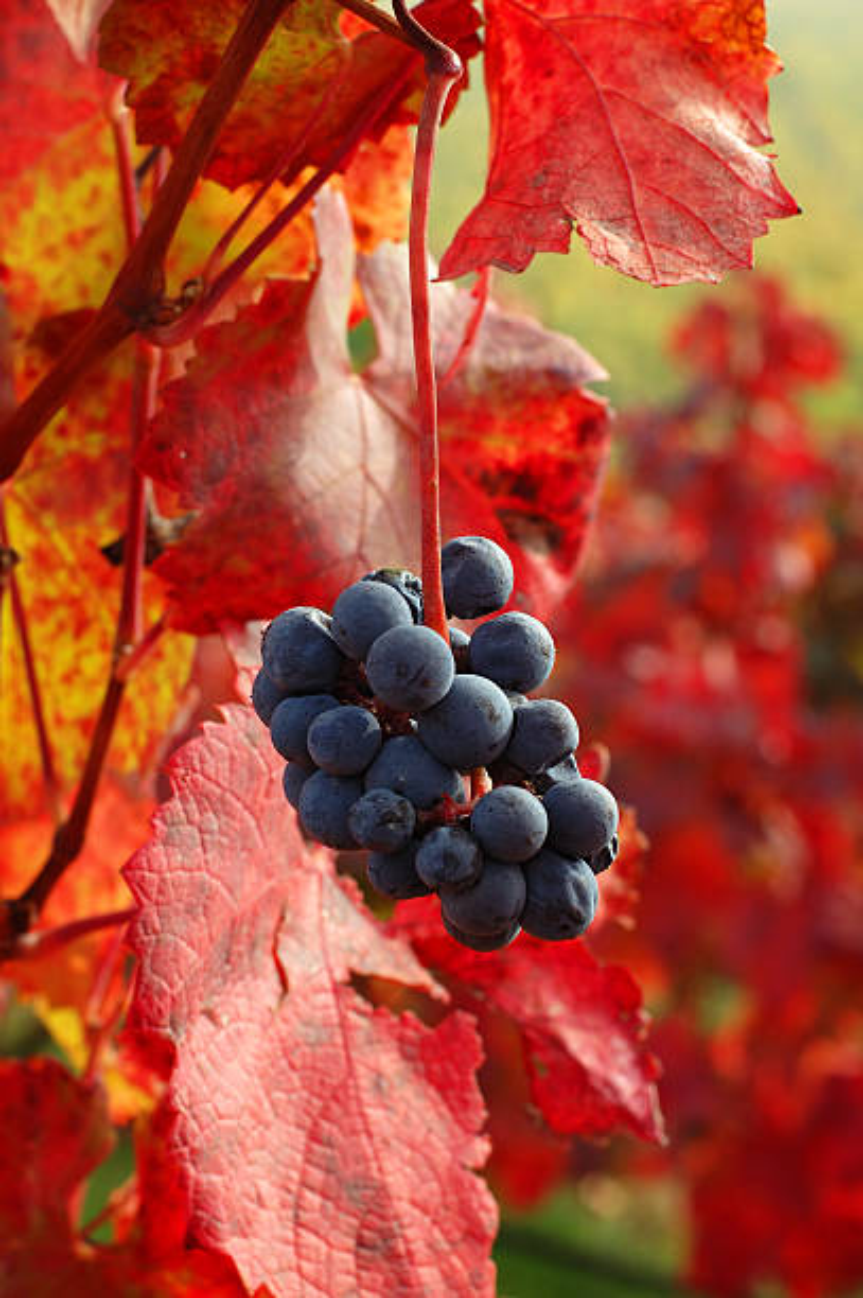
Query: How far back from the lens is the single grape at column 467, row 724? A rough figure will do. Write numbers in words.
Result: twenty-nine centimetres
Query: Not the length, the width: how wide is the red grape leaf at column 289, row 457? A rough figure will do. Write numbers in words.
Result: eight centimetres
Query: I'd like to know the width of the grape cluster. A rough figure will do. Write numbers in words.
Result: six centimetres
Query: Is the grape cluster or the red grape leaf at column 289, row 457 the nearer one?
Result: the grape cluster
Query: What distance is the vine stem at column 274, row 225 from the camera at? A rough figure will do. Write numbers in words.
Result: thirty-five centimetres
